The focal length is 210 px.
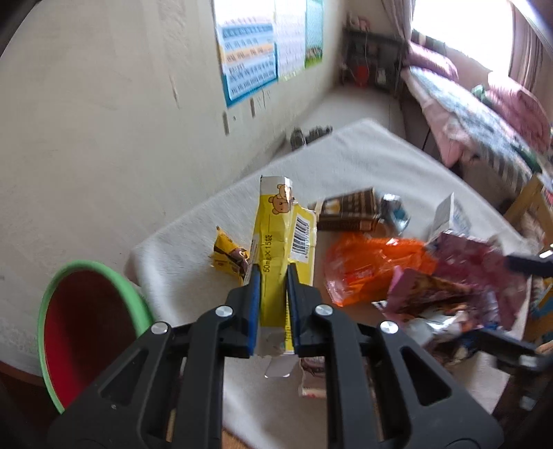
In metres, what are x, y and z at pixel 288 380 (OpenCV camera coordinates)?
(0.012, 0.148, 0.152)

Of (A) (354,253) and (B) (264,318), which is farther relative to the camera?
(A) (354,253)

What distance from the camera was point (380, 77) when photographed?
180.0 cm

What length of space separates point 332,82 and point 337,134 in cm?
181.3

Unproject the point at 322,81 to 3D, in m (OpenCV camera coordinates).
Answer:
(0.386, -1.110, 1.452)

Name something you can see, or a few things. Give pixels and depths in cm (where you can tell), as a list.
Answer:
- white milk carton (449,217): 19.2 cm
- white towel-like cloth (363,155): 35.5 cm
- brown drink box (349,210): 22.6 cm
- patterned quilt (484,127)
- orange bag (373,272): 17.4 cm
- small yellow snack wrapper (227,255): 20.3 cm

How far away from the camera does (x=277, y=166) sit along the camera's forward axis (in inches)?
13.19

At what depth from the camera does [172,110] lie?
0.452m

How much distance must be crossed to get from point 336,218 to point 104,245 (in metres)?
0.508

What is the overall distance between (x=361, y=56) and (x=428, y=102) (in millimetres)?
1666

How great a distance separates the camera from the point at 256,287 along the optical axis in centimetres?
9.8

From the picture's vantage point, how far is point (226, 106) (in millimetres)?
631

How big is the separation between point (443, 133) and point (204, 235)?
0.722 m

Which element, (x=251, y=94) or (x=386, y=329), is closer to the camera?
(x=386, y=329)

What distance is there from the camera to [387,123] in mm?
1389

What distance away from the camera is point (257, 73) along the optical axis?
2.293 feet

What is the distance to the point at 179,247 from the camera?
0.803 ft

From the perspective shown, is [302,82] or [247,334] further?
[302,82]
